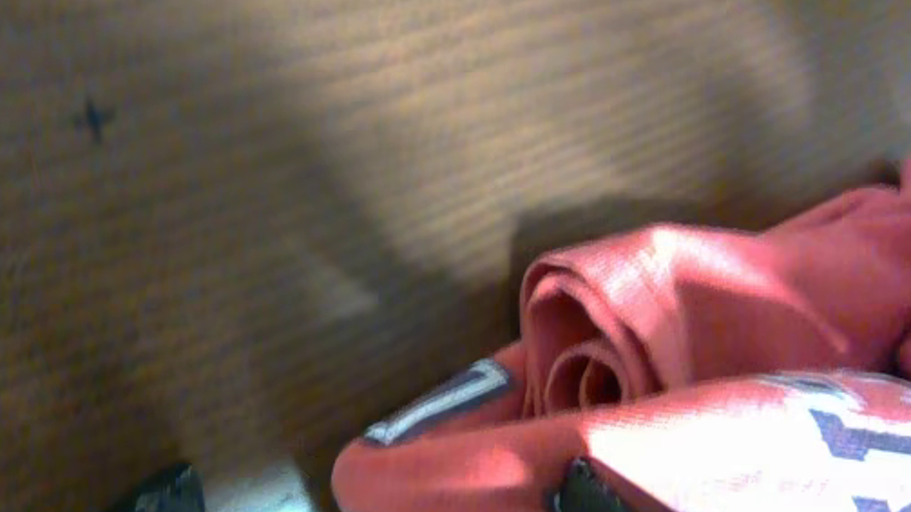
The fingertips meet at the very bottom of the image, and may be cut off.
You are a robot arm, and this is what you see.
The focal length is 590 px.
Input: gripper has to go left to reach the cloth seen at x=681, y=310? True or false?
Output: False.
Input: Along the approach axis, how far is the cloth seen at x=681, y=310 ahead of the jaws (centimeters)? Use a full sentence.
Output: To be level with the cloth seen at x=681, y=310, the gripper must still advance 2.6 centimeters.
